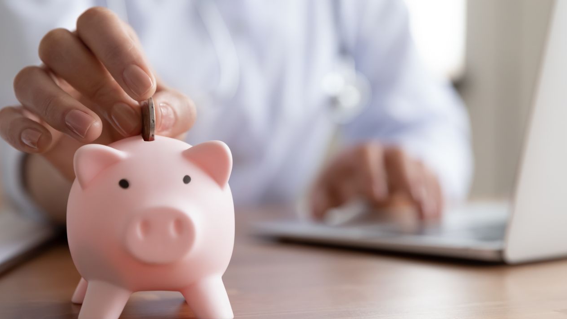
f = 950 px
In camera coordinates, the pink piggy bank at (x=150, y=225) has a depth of 457 millimetres.
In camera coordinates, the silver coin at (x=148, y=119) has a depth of 481 millimetres.
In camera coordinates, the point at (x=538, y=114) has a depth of 569 millimetres.
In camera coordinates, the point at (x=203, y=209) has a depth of 470 millimetres.
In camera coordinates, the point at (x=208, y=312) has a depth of 469 millimetres.
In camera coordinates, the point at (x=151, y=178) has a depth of 464 millimetres.
